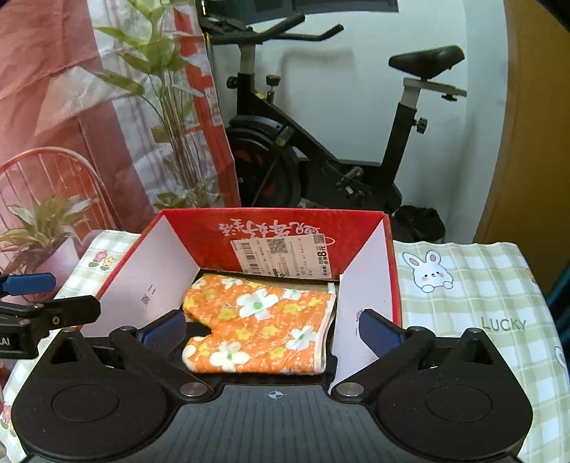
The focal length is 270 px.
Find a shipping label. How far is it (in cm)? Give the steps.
Position in the image: (285, 258)
Edges: (239, 263), (328, 256)
Size in pixels = √((328 − 239)² + (263 − 256)²) = 89 px
Actual size ≈ 12.8 cm
Depth = focal length × actual size ÷ size in pixels = 270 × 12.8 ÷ 89 = 38.8 cm
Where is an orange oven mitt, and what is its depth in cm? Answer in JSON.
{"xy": [257, 317], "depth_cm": 32.2}
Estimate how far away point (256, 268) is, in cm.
38.8
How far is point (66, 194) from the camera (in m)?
0.485
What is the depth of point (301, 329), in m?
0.286
